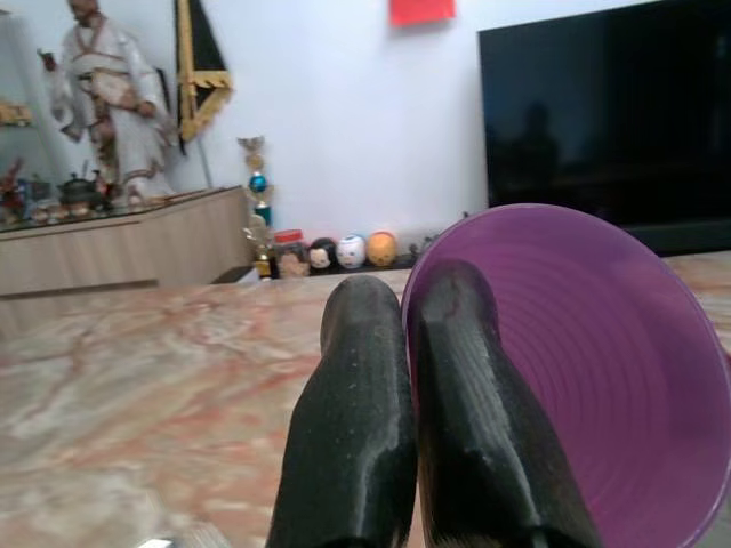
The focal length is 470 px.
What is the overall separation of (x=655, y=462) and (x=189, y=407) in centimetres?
51.7

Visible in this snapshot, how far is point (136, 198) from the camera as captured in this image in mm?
1434

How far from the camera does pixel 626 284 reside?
0.116 m

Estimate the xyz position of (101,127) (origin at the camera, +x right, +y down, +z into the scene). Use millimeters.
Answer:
(-845, -448, 1418)

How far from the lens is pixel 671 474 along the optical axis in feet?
0.328

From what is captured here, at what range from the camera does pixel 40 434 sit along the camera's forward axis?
51.0 centimetres

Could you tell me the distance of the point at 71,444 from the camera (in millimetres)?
482

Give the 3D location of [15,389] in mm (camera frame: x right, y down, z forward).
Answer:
(-499, 168, 635)

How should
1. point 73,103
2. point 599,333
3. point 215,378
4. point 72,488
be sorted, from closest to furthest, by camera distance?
1. point 599,333
2. point 72,488
3. point 215,378
4. point 73,103

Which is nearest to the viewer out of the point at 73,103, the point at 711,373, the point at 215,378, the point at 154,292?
the point at 711,373

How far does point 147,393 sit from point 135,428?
7.9 centimetres

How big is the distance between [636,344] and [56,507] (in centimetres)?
47.3

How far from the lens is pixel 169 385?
0.586 meters

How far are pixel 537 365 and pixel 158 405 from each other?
522 mm

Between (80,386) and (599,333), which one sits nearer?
(599,333)

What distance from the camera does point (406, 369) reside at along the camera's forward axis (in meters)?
0.070

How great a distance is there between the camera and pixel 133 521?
0.362m

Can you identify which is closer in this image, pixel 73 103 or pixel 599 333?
pixel 599 333

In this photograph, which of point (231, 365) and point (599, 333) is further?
point (231, 365)

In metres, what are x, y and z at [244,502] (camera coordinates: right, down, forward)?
(-0.102, 0.188, 0.367)

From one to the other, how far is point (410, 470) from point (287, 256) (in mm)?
1548

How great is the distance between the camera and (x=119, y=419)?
20.46 inches

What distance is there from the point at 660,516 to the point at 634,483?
1.2 centimetres
